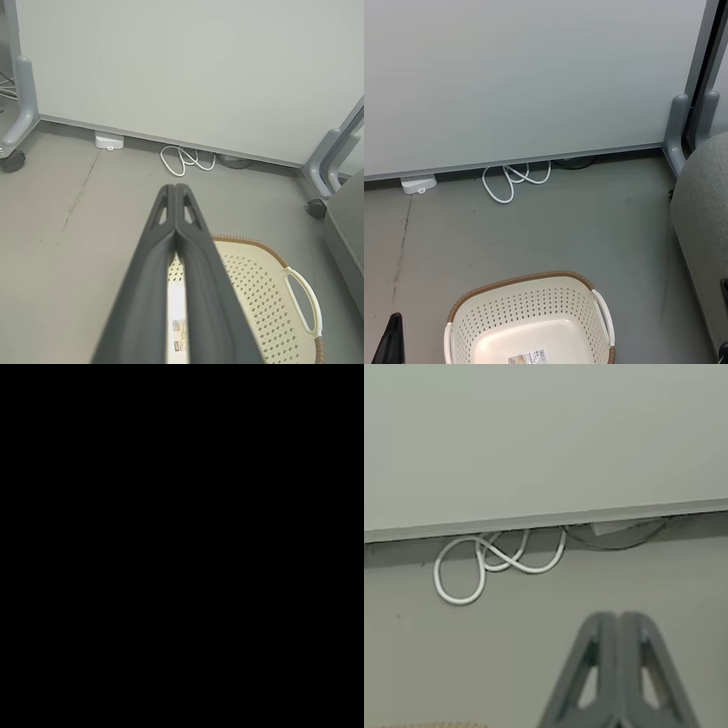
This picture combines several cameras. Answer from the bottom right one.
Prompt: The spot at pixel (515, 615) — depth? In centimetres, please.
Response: 81.0 cm

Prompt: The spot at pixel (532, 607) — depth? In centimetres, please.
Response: 81.5 cm

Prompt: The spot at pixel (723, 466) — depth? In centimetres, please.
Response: 77.1 cm

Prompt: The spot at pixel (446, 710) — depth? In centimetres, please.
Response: 69.9 cm

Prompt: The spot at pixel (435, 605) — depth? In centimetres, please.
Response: 85.4 cm

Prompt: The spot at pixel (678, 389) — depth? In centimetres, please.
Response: 71.6 cm

